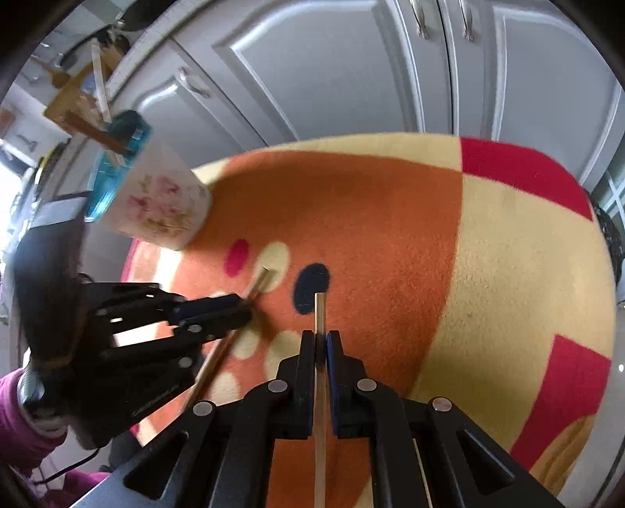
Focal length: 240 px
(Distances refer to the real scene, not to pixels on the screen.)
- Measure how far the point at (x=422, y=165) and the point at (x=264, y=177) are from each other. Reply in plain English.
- As the crow flies, the point at (x=422, y=165) to the point at (x=264, y=177) is 149mm.
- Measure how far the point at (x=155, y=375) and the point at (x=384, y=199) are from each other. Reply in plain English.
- As the crow flies, the point at (x=155, y=375) to the point at (x=384, y=199) is 182mm.
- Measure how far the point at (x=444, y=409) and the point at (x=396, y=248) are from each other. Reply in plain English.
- As the crow flies, the point at (x=444, y=409) to the point at (x=396, y=248) is 108mm.
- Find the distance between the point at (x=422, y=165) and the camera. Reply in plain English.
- The camera is separated from the point at (x=422, y=165) by 158mm.
